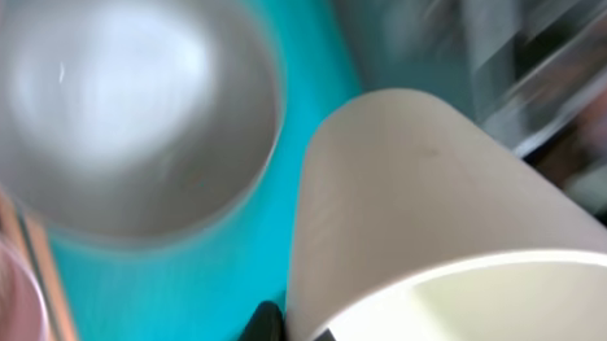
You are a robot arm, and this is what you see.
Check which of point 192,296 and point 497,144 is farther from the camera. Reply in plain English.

Point 192,296 is further.

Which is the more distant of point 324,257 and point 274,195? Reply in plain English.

Point 274,195 is further away.

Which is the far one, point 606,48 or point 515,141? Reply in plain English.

Point 606,48 is farther.

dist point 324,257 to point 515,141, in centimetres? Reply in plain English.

I'd say 18 cm.

